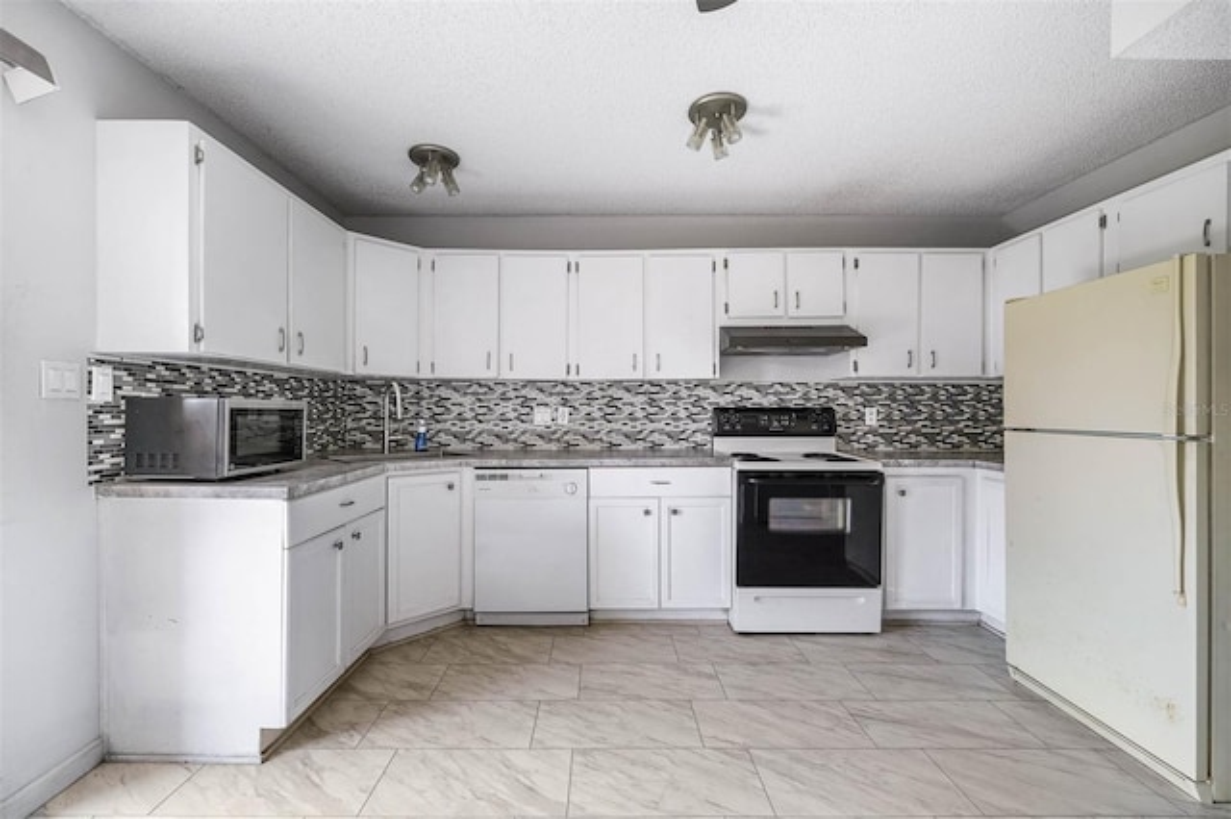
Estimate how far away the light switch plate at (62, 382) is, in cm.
176.3
